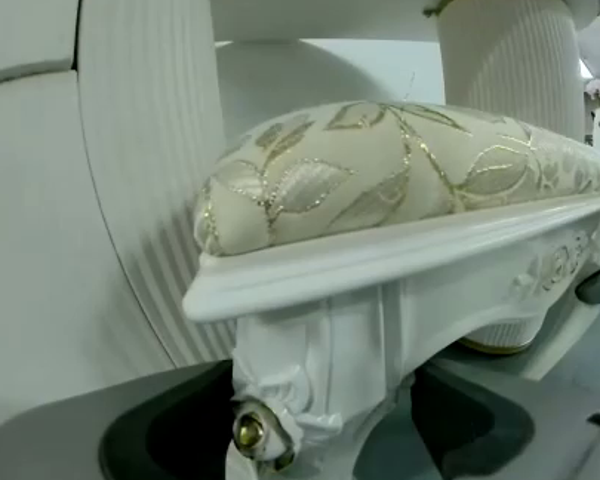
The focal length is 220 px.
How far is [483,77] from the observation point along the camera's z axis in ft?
0.824

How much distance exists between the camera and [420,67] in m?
0.536

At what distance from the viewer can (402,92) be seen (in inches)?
21.65

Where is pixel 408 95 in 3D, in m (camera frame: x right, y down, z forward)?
(0.307, -0.434, 0.555)

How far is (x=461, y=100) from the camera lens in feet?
1.000

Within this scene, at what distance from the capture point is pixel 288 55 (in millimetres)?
475

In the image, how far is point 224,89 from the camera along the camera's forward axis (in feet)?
1.556

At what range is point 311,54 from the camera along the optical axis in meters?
0.483

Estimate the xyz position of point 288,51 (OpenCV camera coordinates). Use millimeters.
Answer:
(-41, -469, 471)

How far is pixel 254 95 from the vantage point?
492 mm

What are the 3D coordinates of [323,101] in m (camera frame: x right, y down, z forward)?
(0.054, -0.357, 0.526)

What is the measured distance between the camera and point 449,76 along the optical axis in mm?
316
